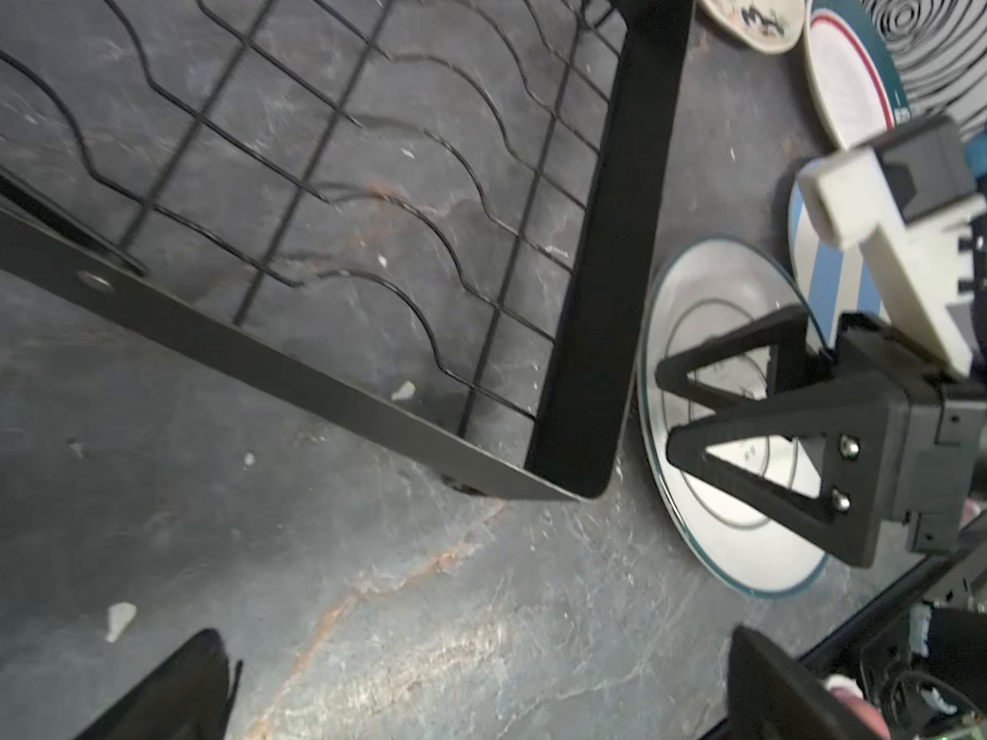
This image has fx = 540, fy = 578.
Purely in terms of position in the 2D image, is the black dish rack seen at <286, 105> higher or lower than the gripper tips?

Higher.

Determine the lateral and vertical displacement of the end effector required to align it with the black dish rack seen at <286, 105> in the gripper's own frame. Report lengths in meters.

Left 0.075 meters and up 0.073 meters.

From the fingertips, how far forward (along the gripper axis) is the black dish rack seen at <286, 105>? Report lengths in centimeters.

About 17.3 centimeters.

